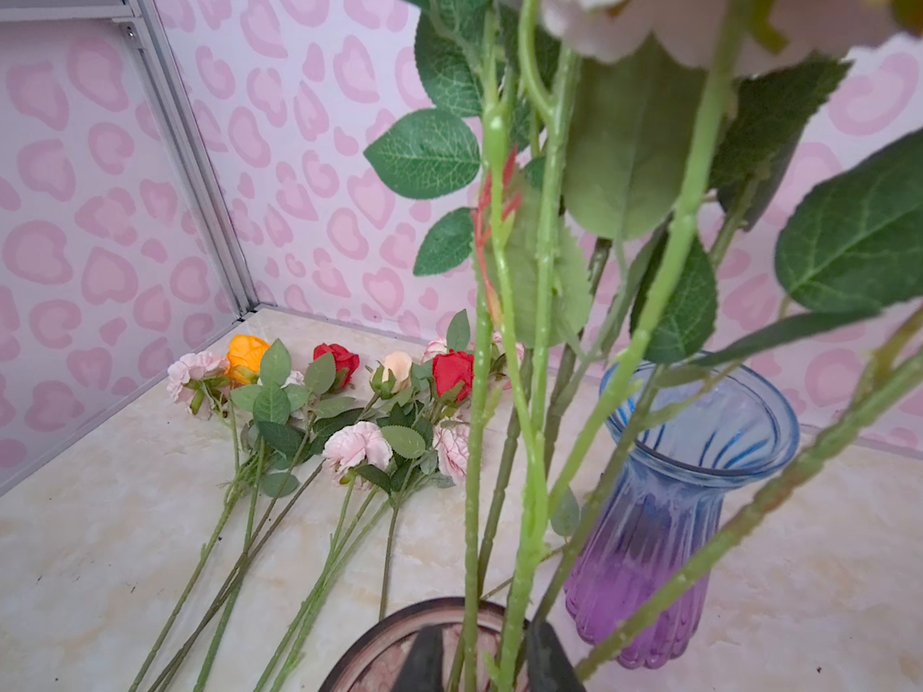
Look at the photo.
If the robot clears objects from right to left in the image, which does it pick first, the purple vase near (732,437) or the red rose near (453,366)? the purple vase
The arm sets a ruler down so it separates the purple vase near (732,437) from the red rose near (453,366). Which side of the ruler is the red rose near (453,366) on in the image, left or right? left
